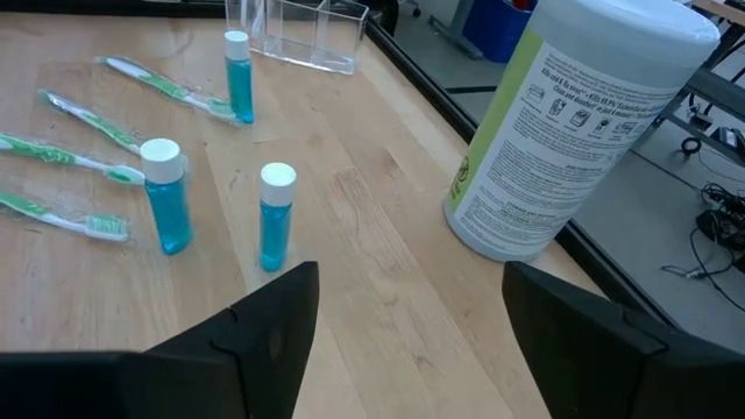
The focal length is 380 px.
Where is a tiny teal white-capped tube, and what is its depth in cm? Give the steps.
Location: (277, 172)
Opposite edges: (261, 217), (290, 217)
Size in the image = 290 - 261 = 29 px
Actual size ≈ 1.9 cm
Depth = focal length * actual size / size in the image = 380 * 1.9 / 29 = 24.9 cm
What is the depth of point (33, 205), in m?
0.284
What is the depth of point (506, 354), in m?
0.283
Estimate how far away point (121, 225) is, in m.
0.284
